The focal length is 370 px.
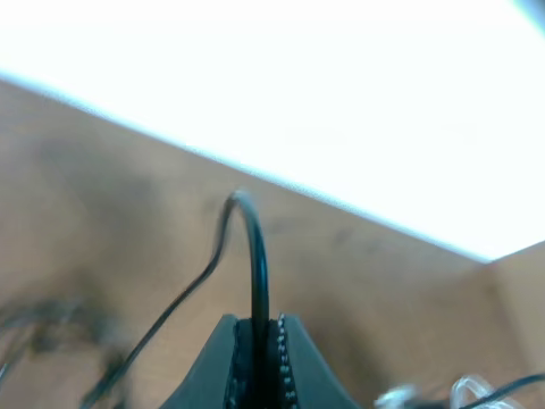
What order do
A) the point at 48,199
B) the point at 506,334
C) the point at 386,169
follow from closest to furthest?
the point at 48,199
the point at 386,169
the point at 506,334

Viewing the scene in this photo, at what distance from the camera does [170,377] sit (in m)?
0.367

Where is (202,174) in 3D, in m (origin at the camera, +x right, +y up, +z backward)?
(-0.099, 0.043, -0.521)

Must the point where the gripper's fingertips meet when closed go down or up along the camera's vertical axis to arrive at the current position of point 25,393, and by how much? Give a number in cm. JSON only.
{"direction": "down", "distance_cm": 12.1}

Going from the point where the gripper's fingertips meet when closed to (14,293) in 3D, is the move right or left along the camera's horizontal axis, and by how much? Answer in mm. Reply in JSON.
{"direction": "left", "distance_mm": 227}

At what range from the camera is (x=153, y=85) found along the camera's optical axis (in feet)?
1.448

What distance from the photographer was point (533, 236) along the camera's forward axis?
2.768 feet

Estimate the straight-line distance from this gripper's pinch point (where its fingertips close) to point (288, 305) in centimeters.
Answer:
42.1

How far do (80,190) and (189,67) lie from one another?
0.186m

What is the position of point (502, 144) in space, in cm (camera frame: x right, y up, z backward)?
(35.3, 9.2, -57.4)

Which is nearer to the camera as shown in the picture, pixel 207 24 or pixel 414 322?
pixel 207 24

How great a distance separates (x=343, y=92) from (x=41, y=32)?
1.138ft

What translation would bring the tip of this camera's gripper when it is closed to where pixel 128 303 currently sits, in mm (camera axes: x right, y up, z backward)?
(-145, -69, -281)

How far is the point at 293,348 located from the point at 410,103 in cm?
48.7

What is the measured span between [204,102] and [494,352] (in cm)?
75.2

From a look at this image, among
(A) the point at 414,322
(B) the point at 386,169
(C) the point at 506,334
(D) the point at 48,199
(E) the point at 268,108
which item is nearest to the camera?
(D) the point at 48,199

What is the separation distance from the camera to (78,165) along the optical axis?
1.360 feet

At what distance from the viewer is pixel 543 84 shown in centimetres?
48.2

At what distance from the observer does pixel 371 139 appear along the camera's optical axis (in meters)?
0.546

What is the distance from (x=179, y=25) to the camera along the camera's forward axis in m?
0.382

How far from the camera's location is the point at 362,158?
1.902 ft

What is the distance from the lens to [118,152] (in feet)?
1.490

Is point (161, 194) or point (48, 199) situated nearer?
point (48, 199)

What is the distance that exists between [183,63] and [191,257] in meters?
0.228

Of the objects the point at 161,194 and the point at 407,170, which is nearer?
the point at 161,194

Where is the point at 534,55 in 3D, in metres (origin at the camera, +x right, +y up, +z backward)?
(0.311, 0.178, -0.444)

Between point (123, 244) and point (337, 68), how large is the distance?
0.321 m
